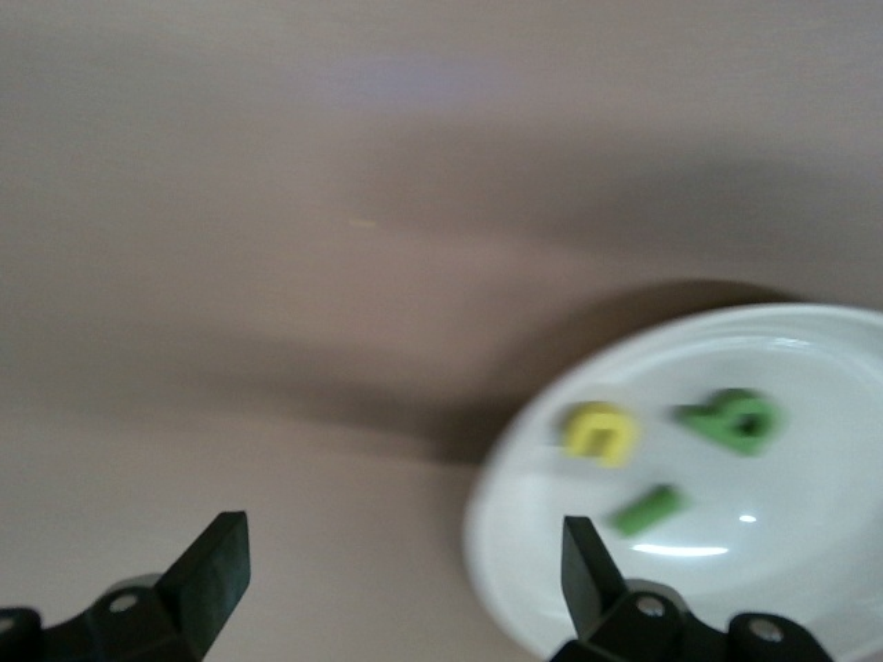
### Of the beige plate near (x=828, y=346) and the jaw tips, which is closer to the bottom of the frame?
The jaw tips.

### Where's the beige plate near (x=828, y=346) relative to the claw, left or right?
Right.

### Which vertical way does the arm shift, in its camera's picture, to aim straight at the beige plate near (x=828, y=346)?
Up.

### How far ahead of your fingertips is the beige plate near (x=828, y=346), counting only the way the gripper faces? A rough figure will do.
0.02 m.

